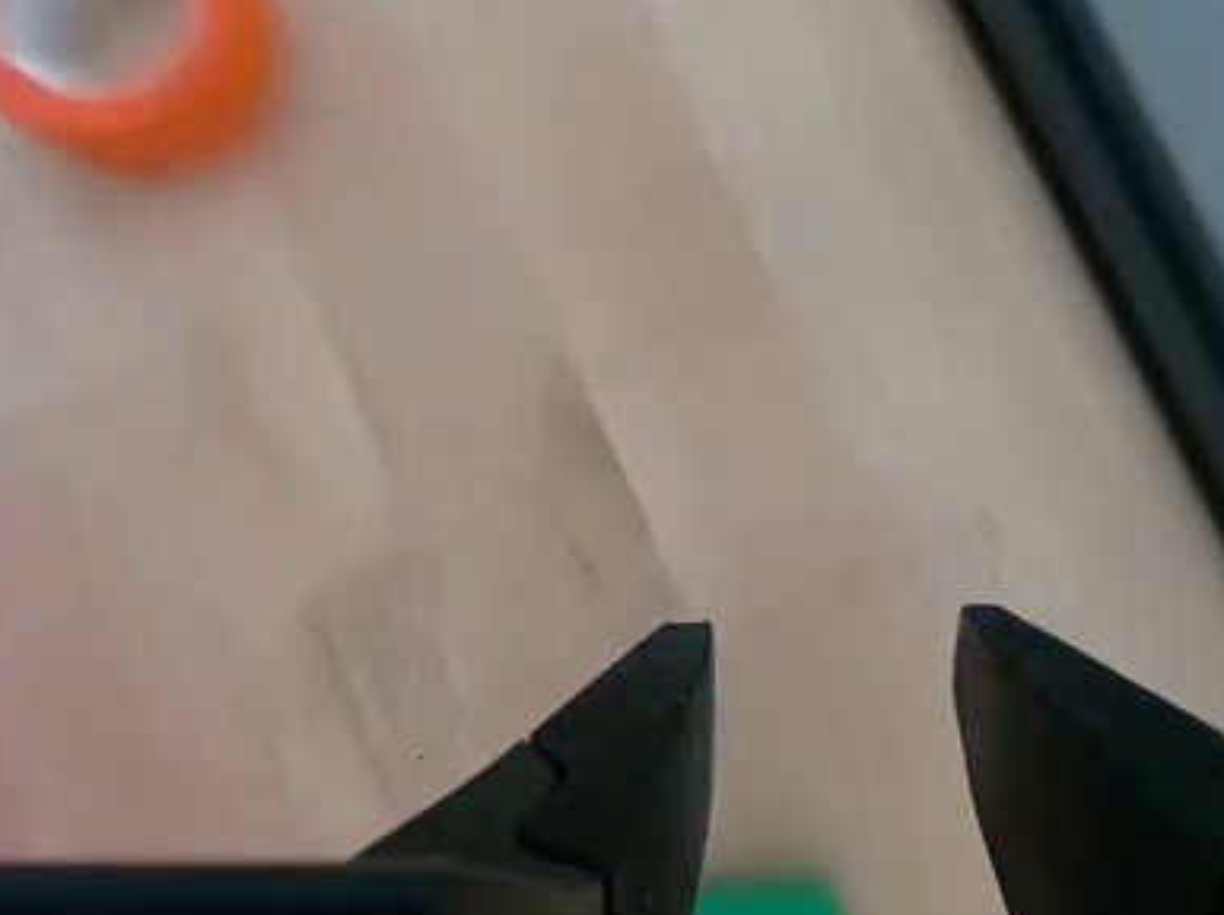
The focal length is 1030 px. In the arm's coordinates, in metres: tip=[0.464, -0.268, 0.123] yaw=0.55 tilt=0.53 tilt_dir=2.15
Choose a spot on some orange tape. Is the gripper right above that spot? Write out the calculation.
Orange tape: at (109, 7)
Where the gripper would land: (794, 651)
Gap right in the picture ≈ -0.148 m
Gap up in the picture ≈ 0.136 m
Picture right, in the arm's axes = (cos(yaw), sin(yaw)) = (cos(0.55), sin(0.55)) = (0.853, 0.523)
Picture up, in the arm's axes = (-sin(yaw), cos(yaw)) = (-0.523, 0.853)
Move = gap right · picture right + gap up · picture up = -0.148 · (0.853, 0.523) + 0.136 · (-0.523, 0.853) = (-0.197, 0.039) m
New position = tip + move = (0.464, -0.268) + (-0.197, 0.039) = (0.267, -0.229) m
Length of the move = √((-0.197)² + 0.039²) = 0.201 m
Lined up (within 0.02 m)? 0.201 ≥ 0.02, so no
